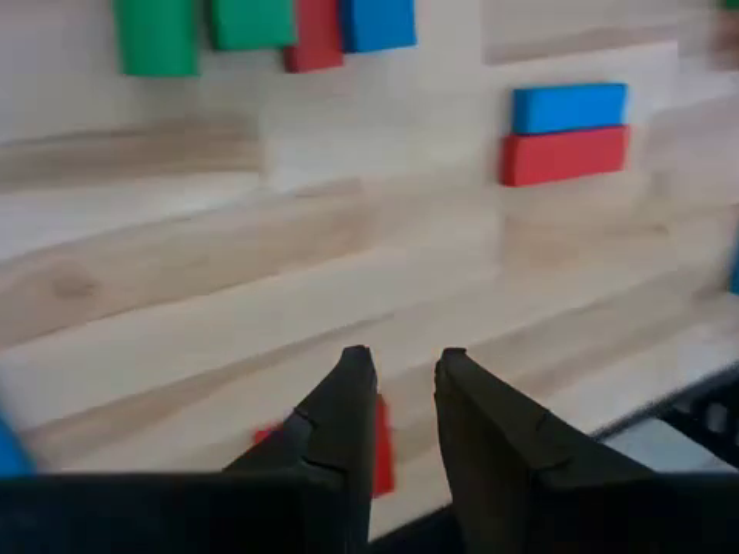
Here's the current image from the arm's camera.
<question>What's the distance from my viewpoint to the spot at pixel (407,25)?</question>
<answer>I'd say 8.5 in.</answer>
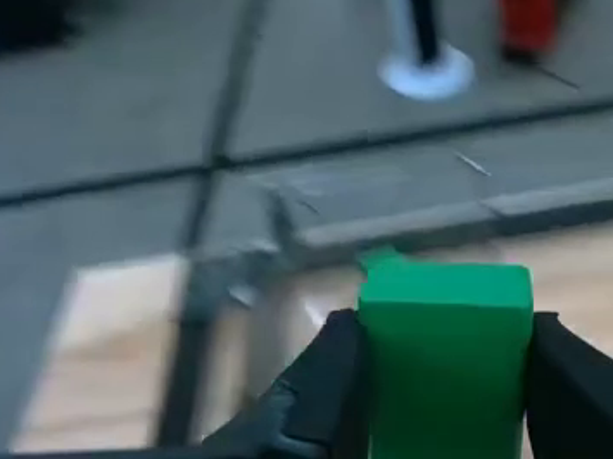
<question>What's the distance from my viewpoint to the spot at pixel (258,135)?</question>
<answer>I'd say 79.9 in.</answer>
